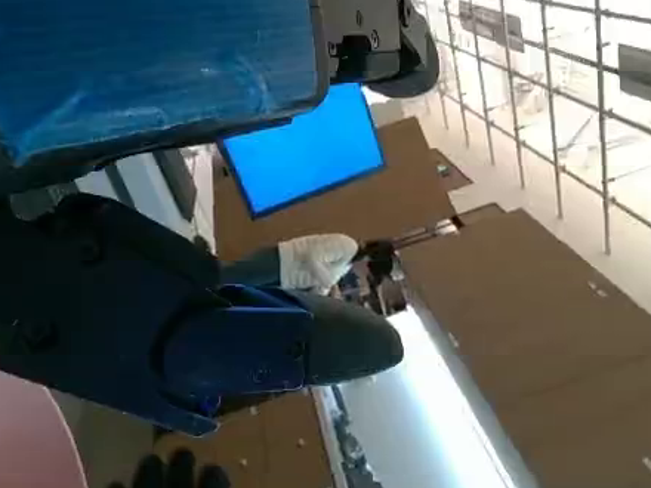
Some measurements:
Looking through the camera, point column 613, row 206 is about 3.66 m away.
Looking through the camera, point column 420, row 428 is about 2.96 m away.
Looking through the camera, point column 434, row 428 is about 2.94 m away.
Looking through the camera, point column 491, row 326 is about 2.85 m away.
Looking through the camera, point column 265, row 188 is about 1.34 m away.
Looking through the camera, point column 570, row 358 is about 2.56 m away.
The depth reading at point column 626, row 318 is 2.66 m.
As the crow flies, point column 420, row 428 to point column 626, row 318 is 1.11 m.
